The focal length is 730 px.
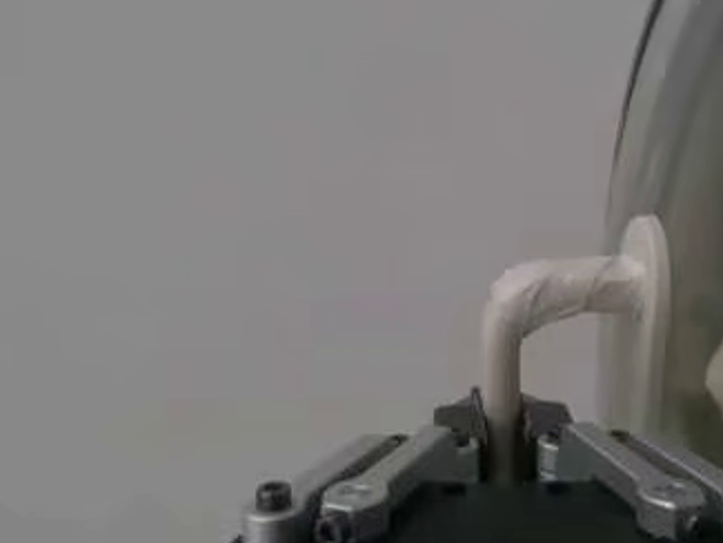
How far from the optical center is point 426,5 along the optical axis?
0.48 metres

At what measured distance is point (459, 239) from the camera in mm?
497

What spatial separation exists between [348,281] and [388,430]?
108mm

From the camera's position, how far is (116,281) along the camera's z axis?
50.8 cm

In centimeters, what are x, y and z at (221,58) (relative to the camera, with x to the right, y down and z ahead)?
(-9.0, -13.9, 48.9)

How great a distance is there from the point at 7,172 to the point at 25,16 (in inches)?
3.95

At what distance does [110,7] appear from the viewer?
19.22 inches

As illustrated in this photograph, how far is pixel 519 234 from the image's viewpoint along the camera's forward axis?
0.49 meters

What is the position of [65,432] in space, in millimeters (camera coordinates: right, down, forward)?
(-195, 107, 522)

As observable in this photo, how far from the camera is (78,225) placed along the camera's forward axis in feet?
1.66

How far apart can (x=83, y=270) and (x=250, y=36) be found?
0.620 ft

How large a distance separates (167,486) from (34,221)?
7.78 inches

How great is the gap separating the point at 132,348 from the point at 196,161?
13.2cm

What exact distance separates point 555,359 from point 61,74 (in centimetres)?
37.7

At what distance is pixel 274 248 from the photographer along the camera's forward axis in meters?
0.50

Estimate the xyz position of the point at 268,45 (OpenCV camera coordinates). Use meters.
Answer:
(-0.060, -0.149, 0.487)

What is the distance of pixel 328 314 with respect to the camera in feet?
1.66

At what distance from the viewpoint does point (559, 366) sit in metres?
0.50
